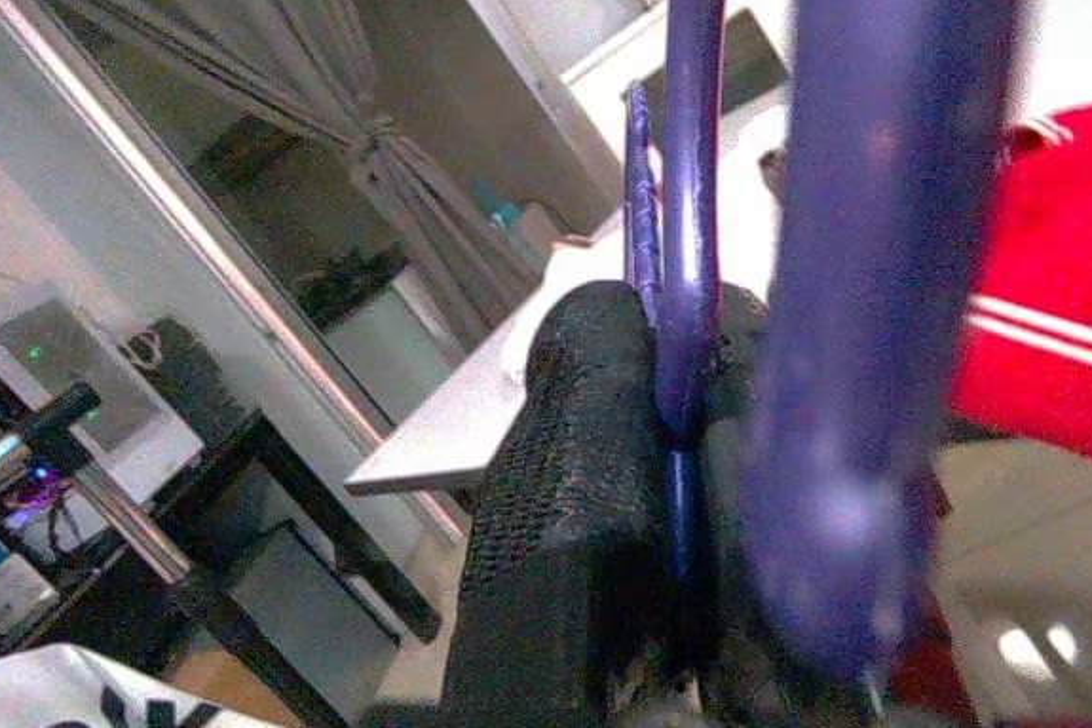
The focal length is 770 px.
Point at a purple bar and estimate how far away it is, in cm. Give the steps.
Location: (891, 196)
Edge pixels: (780, 232), (980, 252)
Size in the image = √((980 − 780)² + (252 − 232)²) = 201 px
Actual size ≈ 1.3 cm
Distance = focal length × actual size ÷ size in the image = 770 × 1.3 ÷ 201 = 5.0 cm
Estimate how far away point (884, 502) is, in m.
0.06
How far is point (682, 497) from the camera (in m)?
0.07
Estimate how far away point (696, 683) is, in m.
0.07
